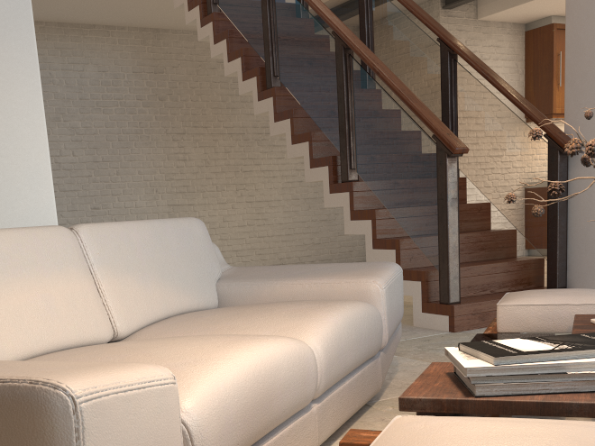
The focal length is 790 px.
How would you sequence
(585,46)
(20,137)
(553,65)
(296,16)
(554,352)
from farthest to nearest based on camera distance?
(553,65) → (296,16) → (585,46) → (20,137) → (554,352)

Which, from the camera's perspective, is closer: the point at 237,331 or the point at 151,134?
the point at 237,331

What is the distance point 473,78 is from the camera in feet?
18.8

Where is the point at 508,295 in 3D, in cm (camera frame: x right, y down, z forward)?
(77, 27, 287)

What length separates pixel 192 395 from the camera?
1.59m

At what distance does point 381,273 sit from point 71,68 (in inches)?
267

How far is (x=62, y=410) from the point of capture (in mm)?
1186

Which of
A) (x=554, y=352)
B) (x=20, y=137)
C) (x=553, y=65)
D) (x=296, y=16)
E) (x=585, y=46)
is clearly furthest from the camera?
(x=553, y=65)

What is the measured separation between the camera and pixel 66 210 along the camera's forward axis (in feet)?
29.3

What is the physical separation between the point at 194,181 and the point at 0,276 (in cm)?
761

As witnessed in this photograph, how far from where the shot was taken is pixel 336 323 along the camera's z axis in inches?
96.8

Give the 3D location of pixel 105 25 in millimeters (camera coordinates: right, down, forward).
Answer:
(-2107, -2120, 9223)

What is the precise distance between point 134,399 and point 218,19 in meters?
6.15

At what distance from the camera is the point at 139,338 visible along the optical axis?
2514 millimetres

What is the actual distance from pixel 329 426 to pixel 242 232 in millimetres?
7663

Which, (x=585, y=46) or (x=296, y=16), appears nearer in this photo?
(x=585, y=46)

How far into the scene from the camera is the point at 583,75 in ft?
16.4

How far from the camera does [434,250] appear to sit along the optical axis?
4775 millimetres

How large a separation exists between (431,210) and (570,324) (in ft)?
7.32

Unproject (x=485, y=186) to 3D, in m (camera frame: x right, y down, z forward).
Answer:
(1.32, -0.24, 5.66)

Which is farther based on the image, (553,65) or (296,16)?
(553,65)

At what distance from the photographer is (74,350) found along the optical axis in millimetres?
2159

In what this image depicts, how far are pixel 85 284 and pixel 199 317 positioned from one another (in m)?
0.41
